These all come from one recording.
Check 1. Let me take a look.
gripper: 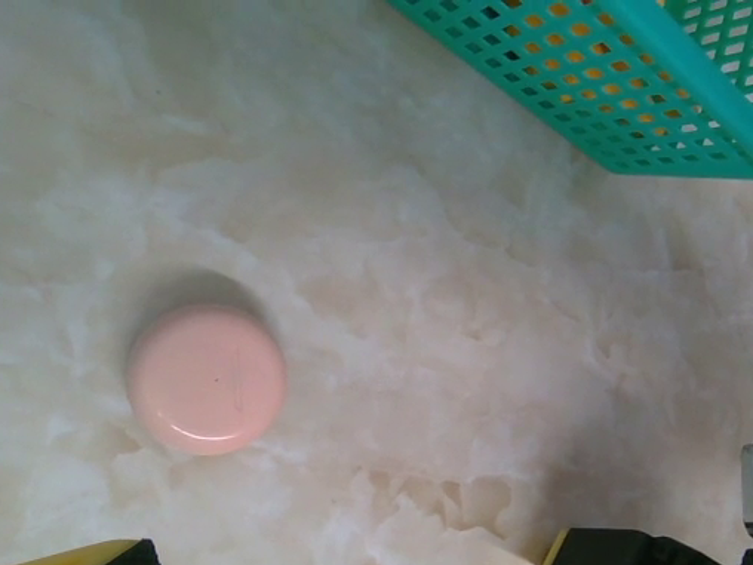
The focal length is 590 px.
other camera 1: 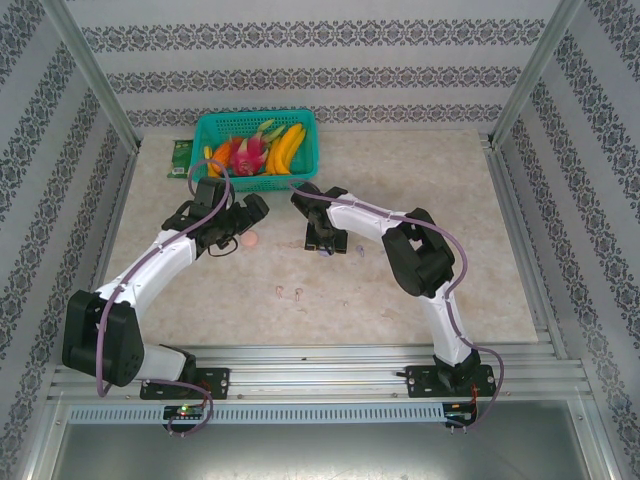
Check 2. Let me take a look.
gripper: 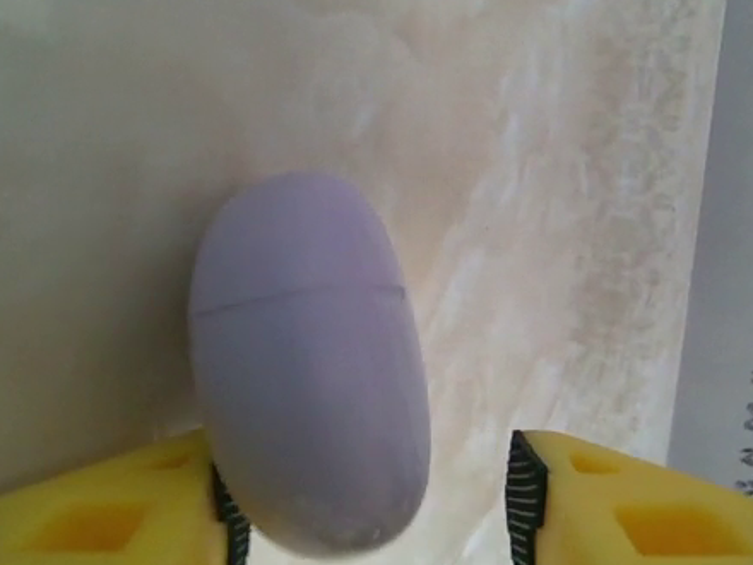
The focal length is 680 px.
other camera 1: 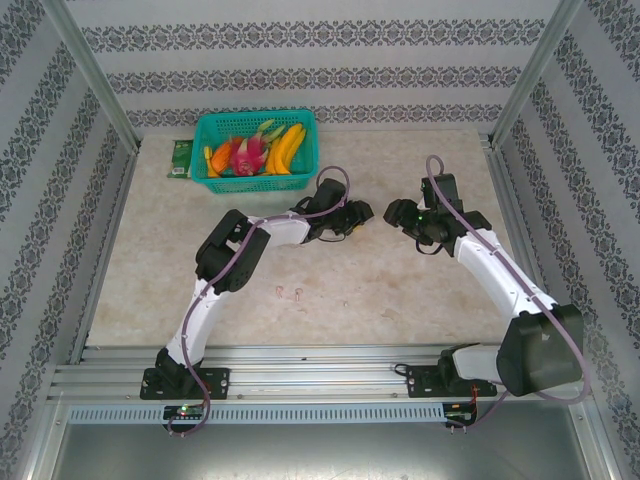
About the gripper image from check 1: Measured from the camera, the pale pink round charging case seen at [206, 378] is 18.4 cm away.
